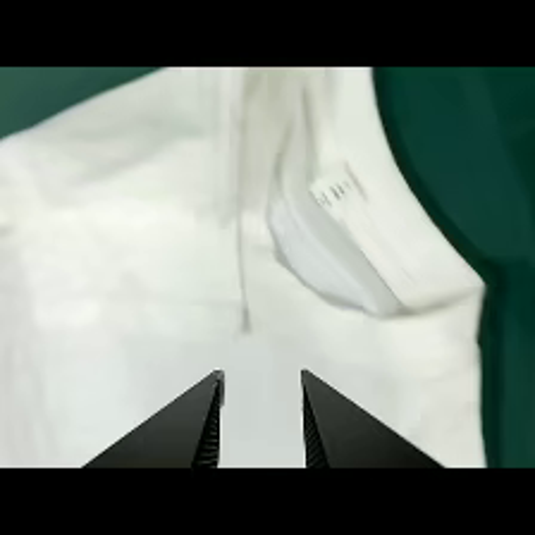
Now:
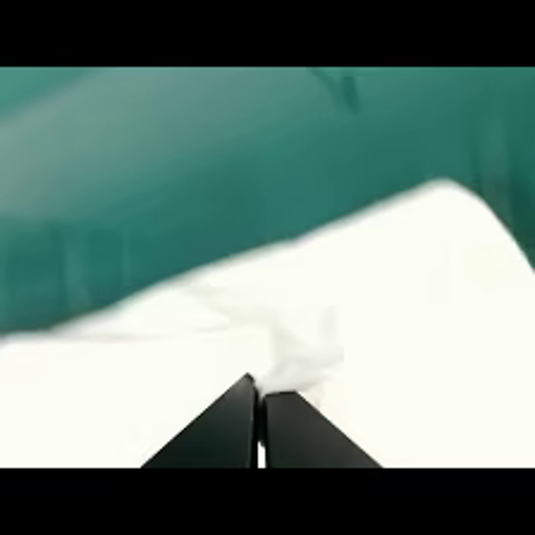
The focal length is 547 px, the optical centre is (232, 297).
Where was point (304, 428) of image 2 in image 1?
on the gripper
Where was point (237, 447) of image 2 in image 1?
on the gripper
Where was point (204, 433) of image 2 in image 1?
on the gripper
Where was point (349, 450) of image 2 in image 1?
on the gripper
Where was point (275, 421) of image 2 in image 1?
on the gripper
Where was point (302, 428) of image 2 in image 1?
on the gripper
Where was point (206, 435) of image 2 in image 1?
on the gripper
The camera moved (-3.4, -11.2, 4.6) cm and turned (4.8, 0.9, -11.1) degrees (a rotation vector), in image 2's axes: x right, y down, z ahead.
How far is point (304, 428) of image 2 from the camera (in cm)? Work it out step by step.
Match in image 1: it moves with the camera, so can't triangulate
Estimated depth ≈ 14.5 cm
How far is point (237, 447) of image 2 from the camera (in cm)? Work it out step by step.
Match in image 1: it moves with the camera, so can't triangulate
Estimated depth ≈ 13.8 cm
